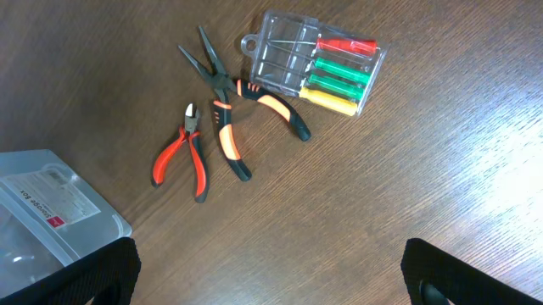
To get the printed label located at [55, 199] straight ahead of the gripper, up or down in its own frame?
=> down
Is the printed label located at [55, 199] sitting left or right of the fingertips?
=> left
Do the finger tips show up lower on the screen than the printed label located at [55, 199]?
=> yes
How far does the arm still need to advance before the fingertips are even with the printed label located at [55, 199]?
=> around 18.3 centimetres
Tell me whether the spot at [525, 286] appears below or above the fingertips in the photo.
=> below
